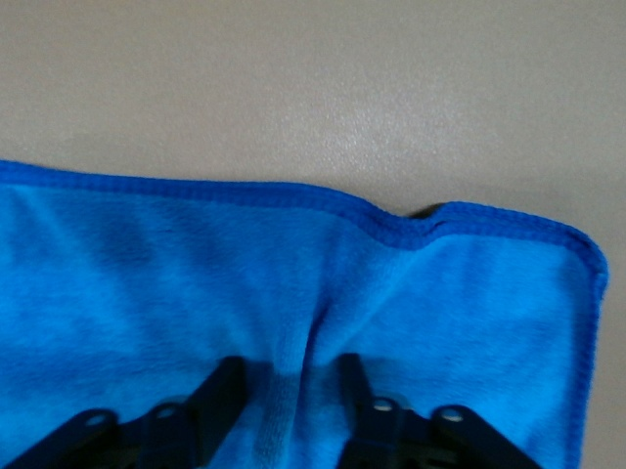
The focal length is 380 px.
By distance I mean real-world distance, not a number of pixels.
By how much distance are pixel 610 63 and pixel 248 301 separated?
0.527 feet

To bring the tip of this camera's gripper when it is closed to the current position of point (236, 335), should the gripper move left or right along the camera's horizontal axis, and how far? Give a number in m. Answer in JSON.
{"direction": "left", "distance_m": 0.019}

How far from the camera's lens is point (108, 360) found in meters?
0.142

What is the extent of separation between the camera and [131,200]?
0.137m

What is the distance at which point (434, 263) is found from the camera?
13.8cm

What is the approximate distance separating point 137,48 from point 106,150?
3.8 cm

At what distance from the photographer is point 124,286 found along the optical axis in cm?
13.9

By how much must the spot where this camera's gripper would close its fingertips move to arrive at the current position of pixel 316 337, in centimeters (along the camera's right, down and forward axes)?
(1.1, -2.3, -2.5)

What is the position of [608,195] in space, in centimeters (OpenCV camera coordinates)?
(11.3, -1.6, 14.4)

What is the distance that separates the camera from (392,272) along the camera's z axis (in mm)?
134

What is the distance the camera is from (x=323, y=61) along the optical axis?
13.4 cm

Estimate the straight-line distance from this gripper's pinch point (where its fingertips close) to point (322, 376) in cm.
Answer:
2.8

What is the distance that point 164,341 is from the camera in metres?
0.142

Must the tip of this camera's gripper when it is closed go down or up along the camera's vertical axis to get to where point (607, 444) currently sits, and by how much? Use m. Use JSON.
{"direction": "down", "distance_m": 0.029}

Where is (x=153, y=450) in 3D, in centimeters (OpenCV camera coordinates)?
(-3.9, 5.2, 9.0)

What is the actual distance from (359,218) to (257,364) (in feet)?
0.222

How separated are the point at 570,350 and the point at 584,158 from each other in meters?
0.074

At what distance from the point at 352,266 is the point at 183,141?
0.248 feet

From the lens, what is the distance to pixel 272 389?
0.140 m

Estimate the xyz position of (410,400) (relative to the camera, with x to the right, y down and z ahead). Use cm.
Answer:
(3.6, 6.2, 14.2)

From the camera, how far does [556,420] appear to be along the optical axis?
14.8 cm

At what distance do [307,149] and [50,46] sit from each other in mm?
95

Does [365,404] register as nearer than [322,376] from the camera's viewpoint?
Yes
